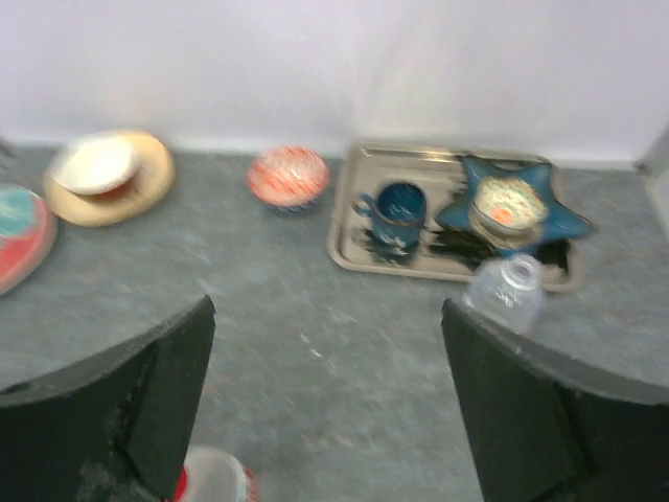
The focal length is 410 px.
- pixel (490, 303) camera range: 15.1 inches
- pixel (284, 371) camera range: 19.9 inches
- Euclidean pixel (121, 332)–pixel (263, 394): 8.5 inches
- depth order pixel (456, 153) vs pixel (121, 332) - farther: pixel (456, 153)
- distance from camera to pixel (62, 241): 24.7 inches
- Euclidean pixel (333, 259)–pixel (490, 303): 9.8 inches
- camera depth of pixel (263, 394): 19.3 inches
